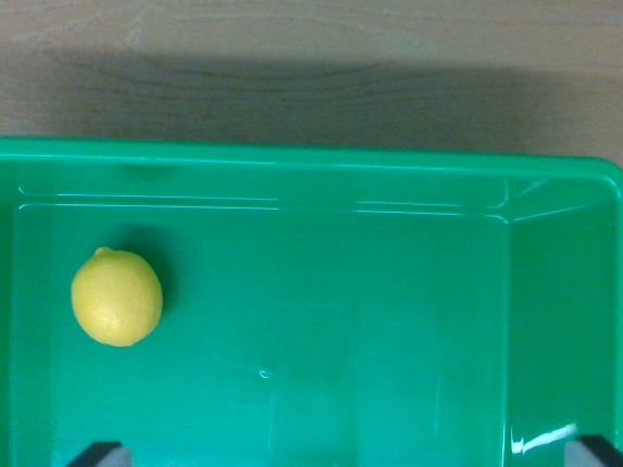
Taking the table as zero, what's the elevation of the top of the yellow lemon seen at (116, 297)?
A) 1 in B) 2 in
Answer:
B
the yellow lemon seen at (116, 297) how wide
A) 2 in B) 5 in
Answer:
A
